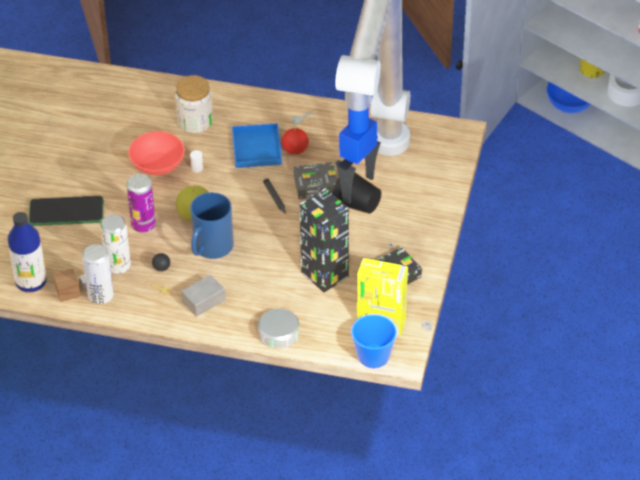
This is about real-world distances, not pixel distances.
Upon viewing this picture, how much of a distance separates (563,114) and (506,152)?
21.8cm

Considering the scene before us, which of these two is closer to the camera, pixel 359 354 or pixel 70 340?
pixel 359 354

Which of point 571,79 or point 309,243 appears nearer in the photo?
point 309,243

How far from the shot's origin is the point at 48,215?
4415 mm

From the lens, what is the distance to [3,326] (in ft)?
16.952

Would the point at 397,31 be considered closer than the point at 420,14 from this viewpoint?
Yes

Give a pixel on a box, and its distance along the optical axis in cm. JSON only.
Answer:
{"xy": [383, 291], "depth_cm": 410.0}

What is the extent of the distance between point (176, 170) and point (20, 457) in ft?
2.844

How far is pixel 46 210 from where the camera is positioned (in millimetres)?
4425

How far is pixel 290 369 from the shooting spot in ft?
16.614

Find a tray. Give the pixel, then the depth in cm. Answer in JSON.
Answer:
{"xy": [256, 145], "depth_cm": 456.1}

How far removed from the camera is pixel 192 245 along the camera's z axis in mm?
4266

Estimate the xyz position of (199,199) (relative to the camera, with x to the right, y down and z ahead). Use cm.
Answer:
(-25.4, -8.5, 430.9)

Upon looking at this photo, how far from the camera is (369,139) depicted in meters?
4.114

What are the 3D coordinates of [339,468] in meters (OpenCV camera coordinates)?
(0.046, 0.542, 4.859)

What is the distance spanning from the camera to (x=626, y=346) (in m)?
5.104

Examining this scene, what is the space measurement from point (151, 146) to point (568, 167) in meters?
1.433

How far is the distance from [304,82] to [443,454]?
1.343 meters

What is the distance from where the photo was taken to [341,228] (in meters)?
4.167
